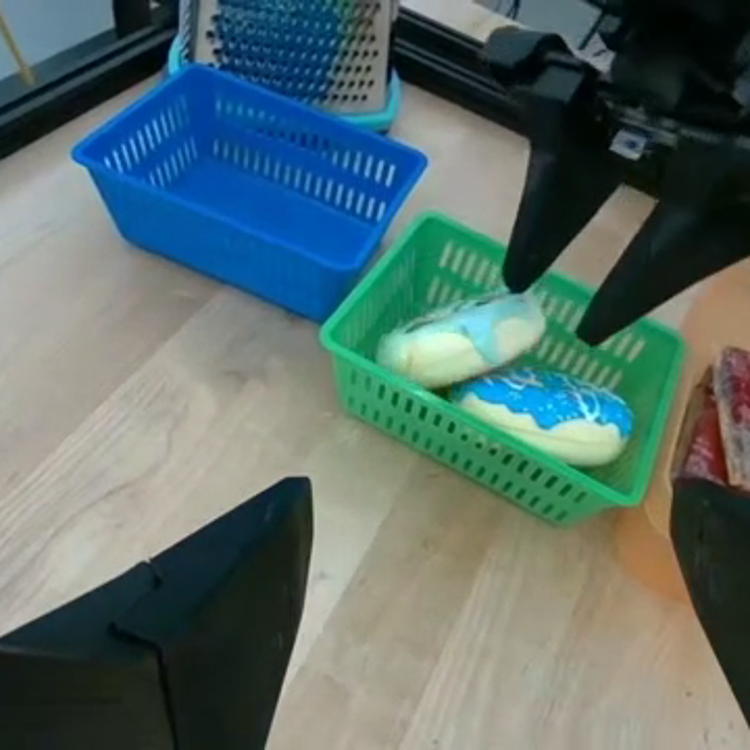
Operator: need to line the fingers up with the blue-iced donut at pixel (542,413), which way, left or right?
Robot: Right.
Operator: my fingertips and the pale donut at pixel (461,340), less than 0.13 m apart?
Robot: No.
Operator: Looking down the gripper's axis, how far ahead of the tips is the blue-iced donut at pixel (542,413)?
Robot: 0.167 m.
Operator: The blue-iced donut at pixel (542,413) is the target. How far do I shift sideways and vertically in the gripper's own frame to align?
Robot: Right: 0.037 m and down: 0.054 m.
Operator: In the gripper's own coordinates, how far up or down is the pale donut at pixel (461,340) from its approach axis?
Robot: Down: 0.028 m.
